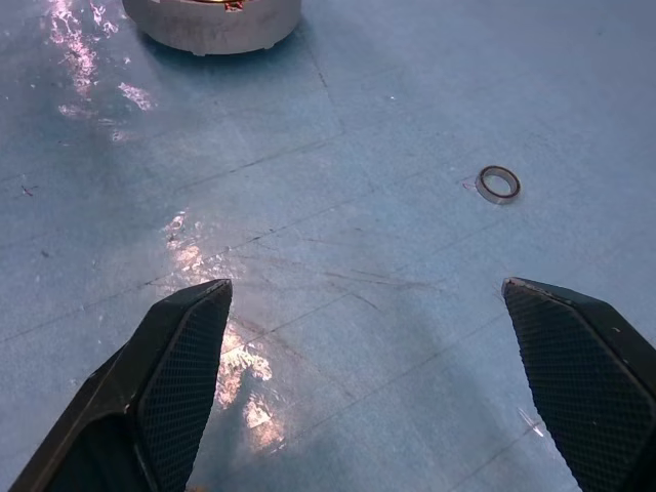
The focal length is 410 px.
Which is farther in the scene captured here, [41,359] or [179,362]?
[41,359]

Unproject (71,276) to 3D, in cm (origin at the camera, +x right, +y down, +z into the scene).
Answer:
(-9.3, 1.1, 14.8)

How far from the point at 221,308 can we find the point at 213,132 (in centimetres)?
12.2

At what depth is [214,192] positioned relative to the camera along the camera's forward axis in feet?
0.574

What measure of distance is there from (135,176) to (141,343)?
12.6 centimetres

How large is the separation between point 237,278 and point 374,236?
5.9 cm

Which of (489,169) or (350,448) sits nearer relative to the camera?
(350,448)

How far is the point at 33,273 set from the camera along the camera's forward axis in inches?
5.76

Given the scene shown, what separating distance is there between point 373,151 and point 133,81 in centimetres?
12.9

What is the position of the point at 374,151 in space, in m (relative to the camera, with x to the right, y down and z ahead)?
(0.024, -0.047, 0.198)

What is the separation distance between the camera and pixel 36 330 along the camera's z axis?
13.6 cm

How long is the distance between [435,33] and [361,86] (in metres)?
0.081

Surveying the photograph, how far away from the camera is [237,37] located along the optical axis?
20.4 cm

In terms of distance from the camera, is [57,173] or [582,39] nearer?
[57,173]

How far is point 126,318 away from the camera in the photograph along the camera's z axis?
5.63 inches

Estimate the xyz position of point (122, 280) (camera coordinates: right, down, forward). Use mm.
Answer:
(-75, 12, 150)

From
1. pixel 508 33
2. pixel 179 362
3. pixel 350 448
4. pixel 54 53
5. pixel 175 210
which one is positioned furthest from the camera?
pixel 508 33

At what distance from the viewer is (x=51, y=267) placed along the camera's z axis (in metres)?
0.149

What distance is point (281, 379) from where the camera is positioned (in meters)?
0.136

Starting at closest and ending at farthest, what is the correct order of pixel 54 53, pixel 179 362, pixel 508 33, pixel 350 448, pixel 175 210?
pixel 179 362
pixel 350 448
pixel 175 210
pixel 54 53
pixel 508 33

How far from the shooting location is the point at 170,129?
19.2 centimetres

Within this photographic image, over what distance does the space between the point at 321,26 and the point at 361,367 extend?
0.682ft

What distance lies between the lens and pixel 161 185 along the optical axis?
17.4cm
